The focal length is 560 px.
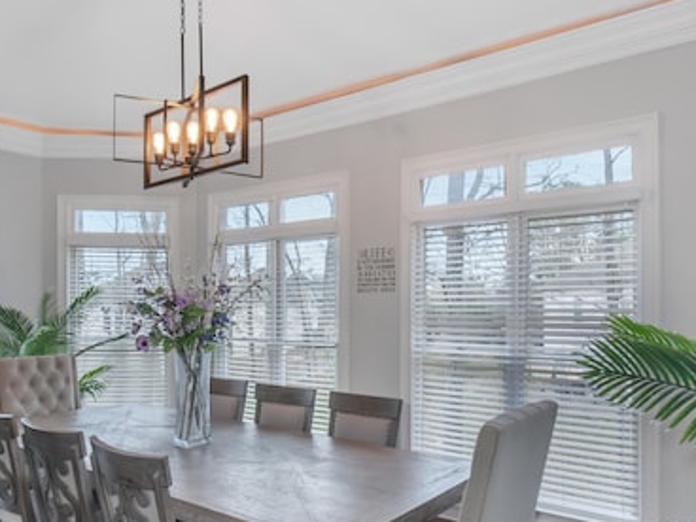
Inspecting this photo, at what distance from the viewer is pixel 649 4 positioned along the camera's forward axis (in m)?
3.16

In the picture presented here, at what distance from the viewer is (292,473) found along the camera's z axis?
2276 mm

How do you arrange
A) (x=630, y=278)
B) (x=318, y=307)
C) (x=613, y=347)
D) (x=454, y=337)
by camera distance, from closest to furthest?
(x=613, y=347) < (x=630, y=278) < (x=454, y=337) < (x=318, y=307)

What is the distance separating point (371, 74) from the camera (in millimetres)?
4139

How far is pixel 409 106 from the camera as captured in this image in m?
4.16

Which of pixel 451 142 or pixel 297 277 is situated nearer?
pixel 451 142

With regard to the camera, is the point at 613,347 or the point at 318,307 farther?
the point at 318,307

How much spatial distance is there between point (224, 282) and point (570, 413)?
220 cm

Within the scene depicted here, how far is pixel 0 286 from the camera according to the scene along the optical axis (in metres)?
5.03

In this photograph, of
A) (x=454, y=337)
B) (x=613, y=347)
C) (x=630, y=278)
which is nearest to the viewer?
(x=613, y=347)

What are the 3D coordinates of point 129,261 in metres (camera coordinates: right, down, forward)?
(-2.10, 0.03, 5.38)

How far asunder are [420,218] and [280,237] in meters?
1.35

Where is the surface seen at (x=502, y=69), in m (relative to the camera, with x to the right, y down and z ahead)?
(1.00, -1.22, 3.71)

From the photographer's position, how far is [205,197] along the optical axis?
531cm

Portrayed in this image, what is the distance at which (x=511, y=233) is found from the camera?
3623 mm

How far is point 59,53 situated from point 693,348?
404 centimetres

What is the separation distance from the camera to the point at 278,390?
338 cm

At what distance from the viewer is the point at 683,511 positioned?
289 cm

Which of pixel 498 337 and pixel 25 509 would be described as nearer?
pixel 25 509

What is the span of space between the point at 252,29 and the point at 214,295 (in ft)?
5.64

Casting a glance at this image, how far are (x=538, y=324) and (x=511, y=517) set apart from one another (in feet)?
6.24

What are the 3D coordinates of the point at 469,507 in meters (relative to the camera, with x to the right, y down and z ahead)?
(0.35, 0.72, 1.54)

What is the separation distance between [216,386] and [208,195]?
85.8 inches
